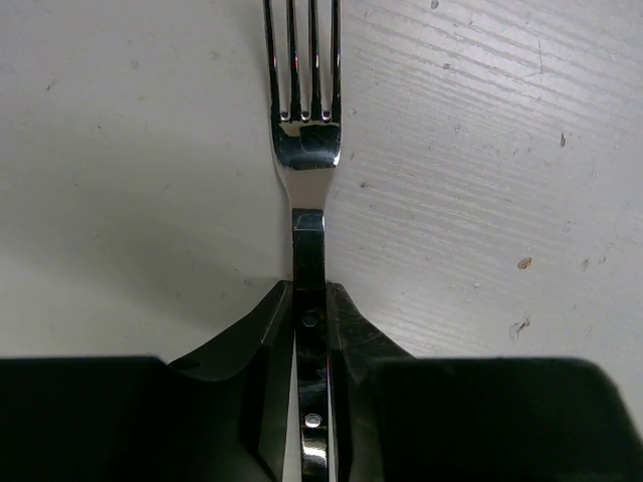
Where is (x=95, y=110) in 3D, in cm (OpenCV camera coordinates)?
(-7.7, -4.6, 13.1)

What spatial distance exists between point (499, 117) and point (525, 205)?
0.03m

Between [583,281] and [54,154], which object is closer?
[54,154]

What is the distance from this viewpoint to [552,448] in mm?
29

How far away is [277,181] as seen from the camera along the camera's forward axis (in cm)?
13.9

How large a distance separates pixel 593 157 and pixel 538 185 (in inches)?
0.85

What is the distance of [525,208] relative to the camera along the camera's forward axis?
0.15 meters

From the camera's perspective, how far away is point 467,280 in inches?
6.01

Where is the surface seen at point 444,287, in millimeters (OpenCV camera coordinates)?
(47, 16, 153)

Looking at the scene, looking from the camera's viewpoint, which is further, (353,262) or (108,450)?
(353,262)

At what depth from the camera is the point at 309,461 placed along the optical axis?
14.0 cm

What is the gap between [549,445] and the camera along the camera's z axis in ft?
0.10

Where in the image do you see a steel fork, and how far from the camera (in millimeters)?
[305,151], 132 millimeters

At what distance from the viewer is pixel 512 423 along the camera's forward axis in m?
0.03

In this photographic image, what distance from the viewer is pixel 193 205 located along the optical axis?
0.461 ft

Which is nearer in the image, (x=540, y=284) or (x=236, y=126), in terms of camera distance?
(x=236, y=126)

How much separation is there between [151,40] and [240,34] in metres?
0.03

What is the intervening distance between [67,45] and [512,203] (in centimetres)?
16.1
